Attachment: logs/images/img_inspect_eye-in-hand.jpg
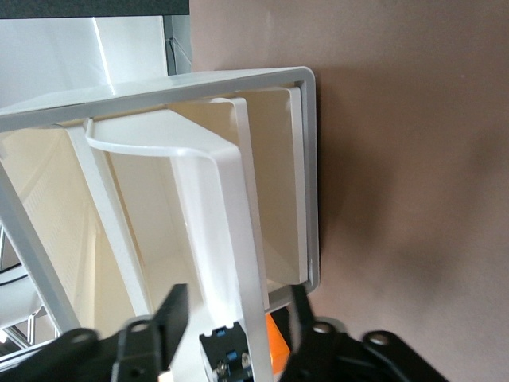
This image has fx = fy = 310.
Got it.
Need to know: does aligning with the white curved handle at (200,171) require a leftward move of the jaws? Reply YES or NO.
YES
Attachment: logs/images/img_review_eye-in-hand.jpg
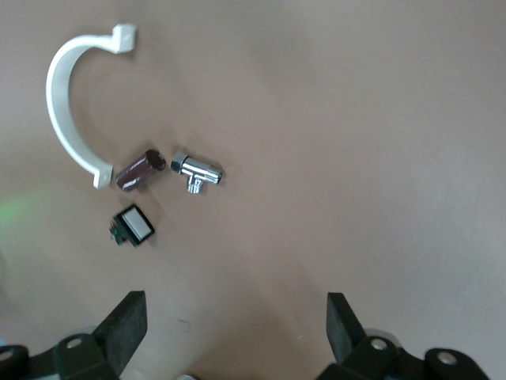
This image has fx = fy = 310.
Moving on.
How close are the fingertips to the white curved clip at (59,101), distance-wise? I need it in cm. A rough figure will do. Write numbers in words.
Thirty-six centimetres
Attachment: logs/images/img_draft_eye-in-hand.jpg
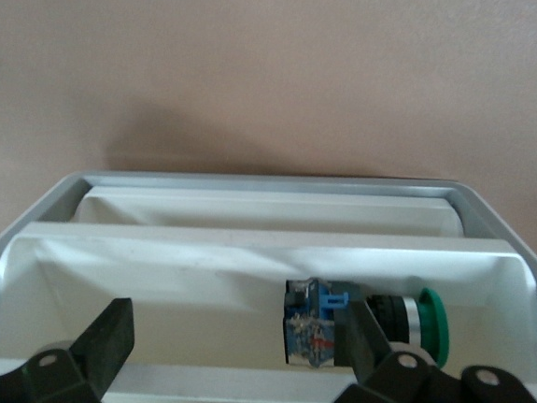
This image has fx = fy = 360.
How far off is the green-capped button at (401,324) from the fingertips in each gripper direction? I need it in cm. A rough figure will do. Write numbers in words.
Right by eight centimetres, then down by one centimetre, then forward by one centimetre
